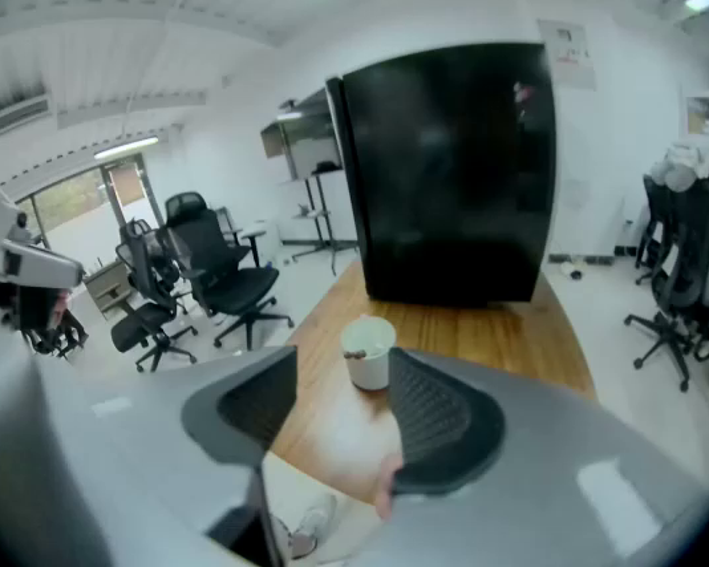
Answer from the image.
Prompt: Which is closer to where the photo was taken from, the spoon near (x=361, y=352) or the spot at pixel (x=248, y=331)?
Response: The spoon near (x=361, y=352)

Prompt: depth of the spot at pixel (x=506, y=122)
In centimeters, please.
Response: 19.7 cm

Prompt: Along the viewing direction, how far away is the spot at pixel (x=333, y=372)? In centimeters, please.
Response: 35.9 cm

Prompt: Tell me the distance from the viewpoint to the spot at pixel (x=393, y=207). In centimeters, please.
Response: 34.9 cm

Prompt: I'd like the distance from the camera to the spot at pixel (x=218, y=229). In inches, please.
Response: 53.3 in

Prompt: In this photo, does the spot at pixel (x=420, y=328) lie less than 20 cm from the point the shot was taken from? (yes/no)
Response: No

